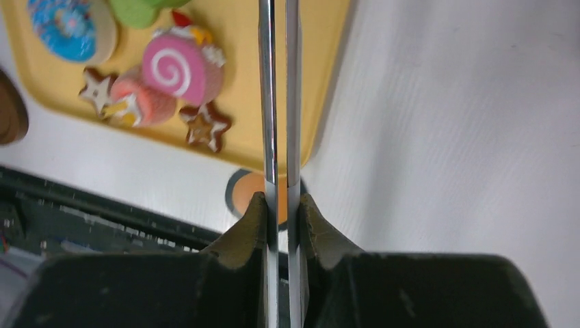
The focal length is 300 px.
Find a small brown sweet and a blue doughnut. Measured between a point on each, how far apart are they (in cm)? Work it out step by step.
Small brown sweet: at (208, 123), depth ≈ 26.8 cm
Blue doughnut: at (69, 37), depth ≈ 24.6 cm
Offset in the image plane ≈ 13.1 cm
Depth offset = 26.8 - 24.6 = 2.2 cm
Straight-line distance = sqrt(offset in the image plane^2 + depth offset^2) = sqrt(13.1^2 + 2.2^2) = 13.3 cm
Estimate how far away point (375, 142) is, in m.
0.256
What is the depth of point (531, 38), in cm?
19.9
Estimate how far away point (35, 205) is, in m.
0.399
